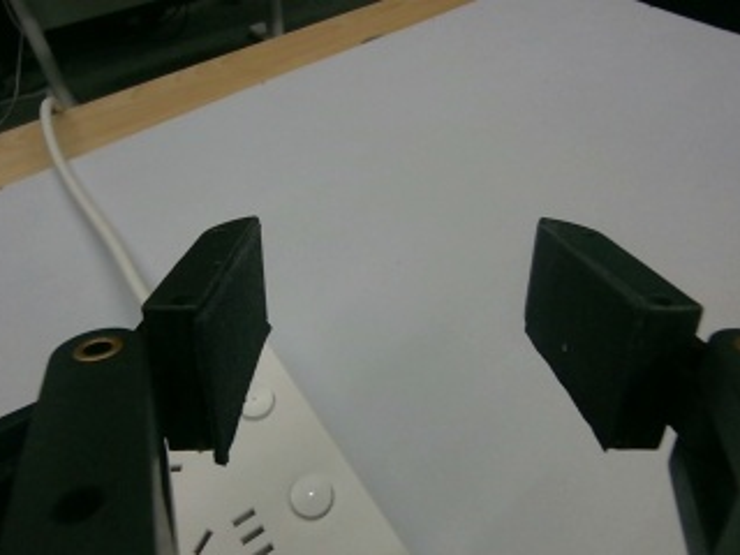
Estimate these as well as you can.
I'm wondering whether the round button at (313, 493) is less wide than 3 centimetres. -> Yep
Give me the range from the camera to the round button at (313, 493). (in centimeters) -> 16.8 centimetres
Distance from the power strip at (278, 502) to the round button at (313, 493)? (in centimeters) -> 1.2 centimetres
